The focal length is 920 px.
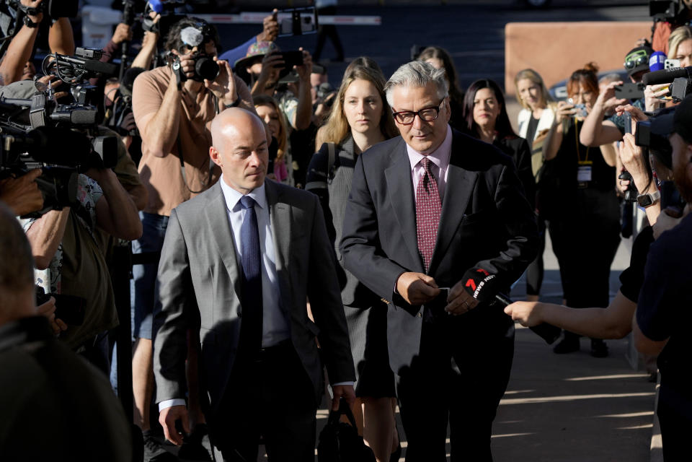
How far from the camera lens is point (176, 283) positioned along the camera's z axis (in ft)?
13.1

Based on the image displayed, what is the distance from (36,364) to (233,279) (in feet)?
6.40

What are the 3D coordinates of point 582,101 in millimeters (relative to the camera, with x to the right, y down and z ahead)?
(2120, -1162, 8234)

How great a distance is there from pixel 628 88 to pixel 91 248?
328 cm

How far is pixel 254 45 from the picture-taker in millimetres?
7941

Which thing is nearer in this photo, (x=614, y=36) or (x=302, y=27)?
(x=302, y=27)

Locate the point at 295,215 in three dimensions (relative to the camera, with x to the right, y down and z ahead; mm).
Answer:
(-225, -69, 4062)

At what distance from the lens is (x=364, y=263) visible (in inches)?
174

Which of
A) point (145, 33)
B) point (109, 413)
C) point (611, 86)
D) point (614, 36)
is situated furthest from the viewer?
point (614, 36)

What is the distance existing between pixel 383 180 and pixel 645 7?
83.4 ft

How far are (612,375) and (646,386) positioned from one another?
334 millimetres

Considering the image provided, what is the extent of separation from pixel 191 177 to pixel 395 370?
193cm

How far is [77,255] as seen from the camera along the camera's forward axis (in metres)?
4.39

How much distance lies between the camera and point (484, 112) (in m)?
6.93

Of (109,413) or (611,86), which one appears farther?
(611,86)

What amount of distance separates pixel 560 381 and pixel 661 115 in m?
4.40

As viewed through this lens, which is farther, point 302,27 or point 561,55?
point 561,55

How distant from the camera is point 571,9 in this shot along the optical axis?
94.2ft

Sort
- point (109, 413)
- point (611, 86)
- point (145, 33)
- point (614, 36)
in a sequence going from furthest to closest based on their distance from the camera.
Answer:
point (614, 36) → point (145, 33) → point (611, 86) → point (109, 413)

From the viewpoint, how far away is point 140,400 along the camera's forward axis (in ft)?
18.2

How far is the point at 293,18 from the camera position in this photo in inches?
311

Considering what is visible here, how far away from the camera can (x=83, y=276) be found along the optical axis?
435 centimetres

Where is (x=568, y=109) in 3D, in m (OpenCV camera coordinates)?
(1.85, -1.01, 7.61)
